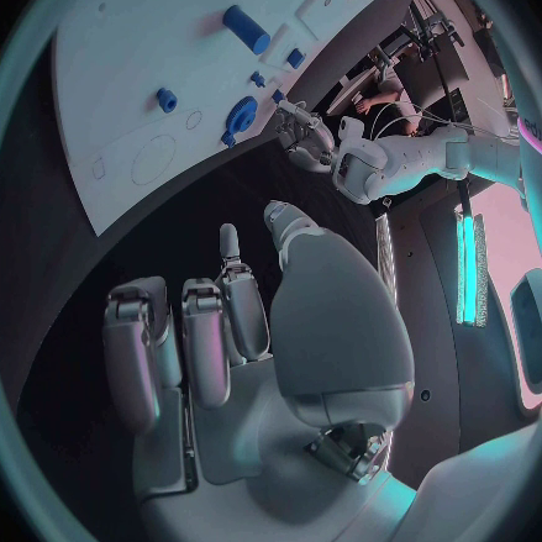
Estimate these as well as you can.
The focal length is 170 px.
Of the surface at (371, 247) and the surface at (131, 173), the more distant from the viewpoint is the surface at (371, 247).
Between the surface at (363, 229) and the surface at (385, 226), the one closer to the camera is the surface at (363, 229).
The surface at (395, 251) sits 6.7 feet from the camera.
